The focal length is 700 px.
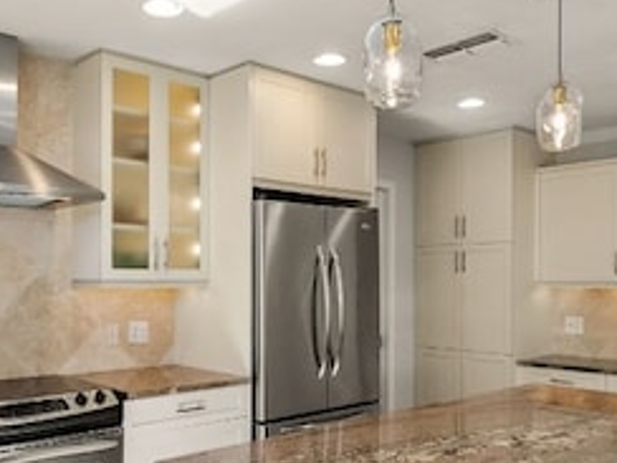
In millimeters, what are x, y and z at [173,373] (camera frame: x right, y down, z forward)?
(-700, 728, 3465)

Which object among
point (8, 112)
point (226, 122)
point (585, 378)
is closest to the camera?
point (8, 112)

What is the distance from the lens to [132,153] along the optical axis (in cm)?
331

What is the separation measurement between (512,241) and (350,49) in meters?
2.01

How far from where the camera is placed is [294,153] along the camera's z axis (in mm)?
3567

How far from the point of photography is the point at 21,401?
249 cm

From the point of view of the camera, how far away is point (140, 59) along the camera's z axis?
3.32 meters

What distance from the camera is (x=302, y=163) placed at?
3.60 meters

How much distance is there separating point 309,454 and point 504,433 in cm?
62

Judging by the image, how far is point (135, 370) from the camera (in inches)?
139

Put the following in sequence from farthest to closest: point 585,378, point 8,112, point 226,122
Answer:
point 585,378, point 226,122, point 8,112

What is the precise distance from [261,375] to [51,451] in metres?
1.09

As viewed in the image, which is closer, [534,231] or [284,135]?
[284,135]

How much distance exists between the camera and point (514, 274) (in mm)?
4647

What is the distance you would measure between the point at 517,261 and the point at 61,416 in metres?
3.14

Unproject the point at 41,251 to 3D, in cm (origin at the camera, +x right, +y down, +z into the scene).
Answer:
(-129, 10, 323)

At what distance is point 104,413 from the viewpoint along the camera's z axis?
8.93 feet

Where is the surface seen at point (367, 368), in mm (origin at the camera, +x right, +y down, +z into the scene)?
(305, 749, 3785)

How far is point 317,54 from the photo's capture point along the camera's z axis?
130 inches

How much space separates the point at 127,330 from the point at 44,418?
105 cm

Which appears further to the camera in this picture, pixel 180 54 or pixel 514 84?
pixel 514 84

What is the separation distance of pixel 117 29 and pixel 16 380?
63.5 inches
